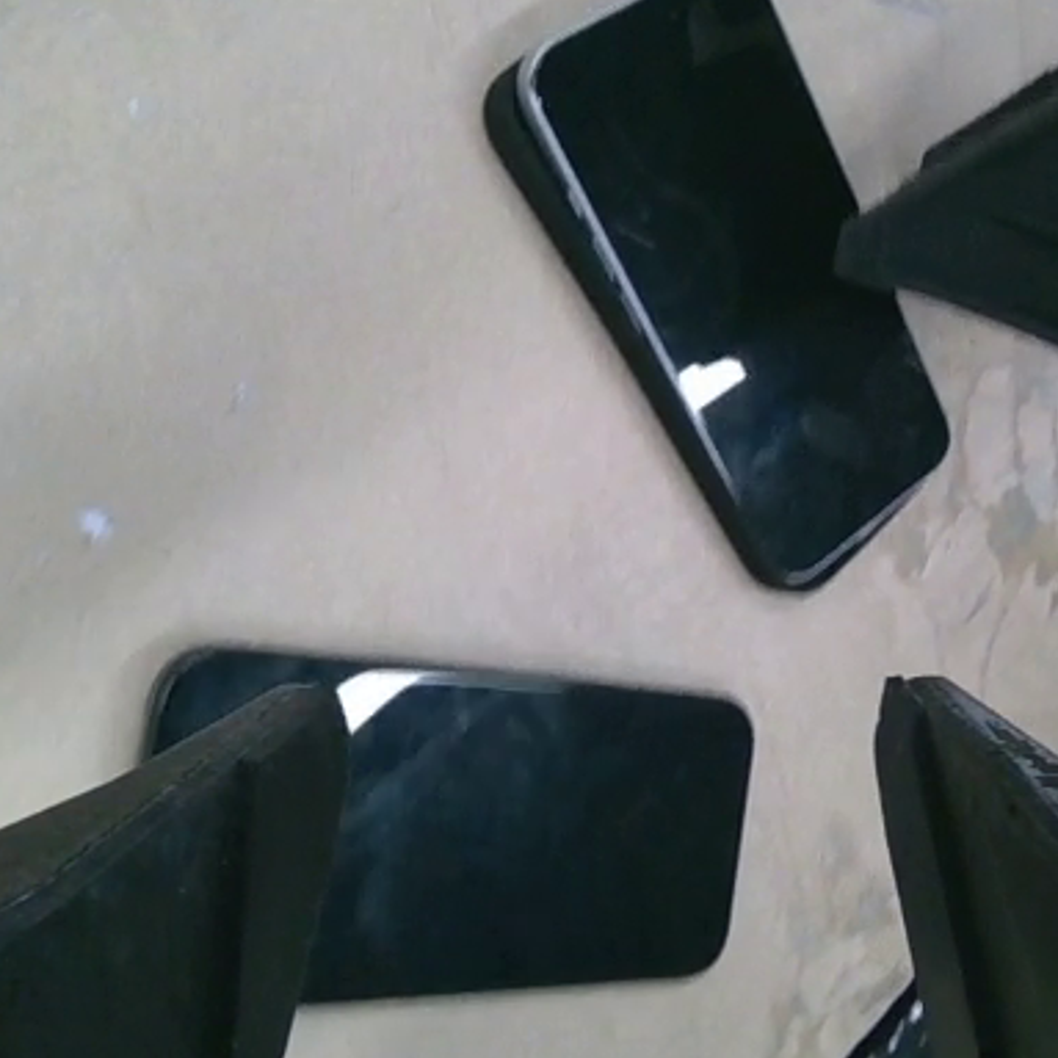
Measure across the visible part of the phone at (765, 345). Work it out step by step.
Real size ≈ 14.8 cm
Edges: (605, 17), (863, 543)
Size in the image = √((863 − 605)² + (543 − 17)²) = 586 px
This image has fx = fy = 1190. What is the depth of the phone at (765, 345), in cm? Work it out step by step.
Depth = focal length × real size / size in the image = 1190 × 14.8 / 586 = 30.1 cm
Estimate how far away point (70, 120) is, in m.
0.222
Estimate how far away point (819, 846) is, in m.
0.324
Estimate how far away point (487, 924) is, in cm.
26.1
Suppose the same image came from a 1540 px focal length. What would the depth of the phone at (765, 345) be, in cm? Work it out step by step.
Depth = focal length × real size / size in the image = 1540 × 14.8 / 586 = 38.9 cm
